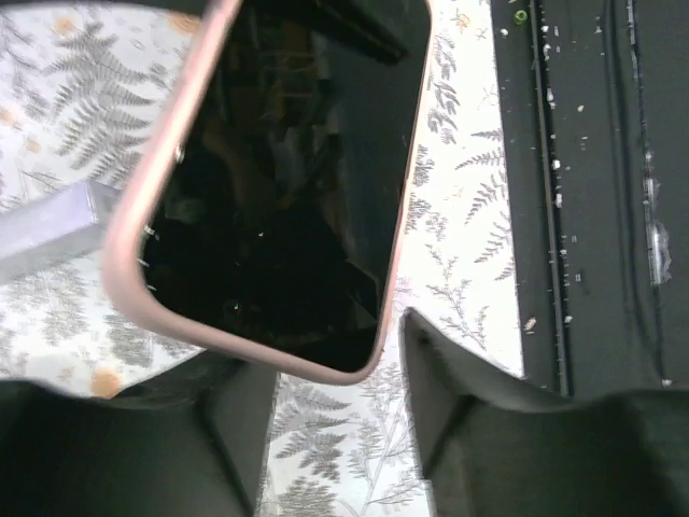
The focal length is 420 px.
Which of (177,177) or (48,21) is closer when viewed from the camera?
(177,177)

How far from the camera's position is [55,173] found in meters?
0.368

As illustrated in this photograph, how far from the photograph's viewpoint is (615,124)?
0.298 metres

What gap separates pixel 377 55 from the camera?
12.4 centimetres

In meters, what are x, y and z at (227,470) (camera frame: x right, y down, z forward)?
(-0.023, 0.040, 0.081)

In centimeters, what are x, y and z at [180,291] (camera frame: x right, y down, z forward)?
(-2.9, 0.5, 7.3)

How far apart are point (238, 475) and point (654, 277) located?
1.049ft

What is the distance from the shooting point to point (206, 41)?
8.3 centimetres

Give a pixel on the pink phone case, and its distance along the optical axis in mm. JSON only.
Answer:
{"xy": [129, 210], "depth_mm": 69}

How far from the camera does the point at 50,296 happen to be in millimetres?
371

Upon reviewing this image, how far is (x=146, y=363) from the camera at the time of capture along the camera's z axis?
0.358 metres

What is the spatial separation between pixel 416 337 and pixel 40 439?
9.2cm

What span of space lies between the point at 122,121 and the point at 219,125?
33.5cm

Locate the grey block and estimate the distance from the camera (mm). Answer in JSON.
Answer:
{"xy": [48, 231], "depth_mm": 315}

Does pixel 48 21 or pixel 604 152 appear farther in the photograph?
pixel 48 21

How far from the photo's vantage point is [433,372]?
95mm

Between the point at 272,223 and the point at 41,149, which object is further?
the point at 41,149

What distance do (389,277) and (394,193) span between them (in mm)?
25

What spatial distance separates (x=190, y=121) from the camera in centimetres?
7.8
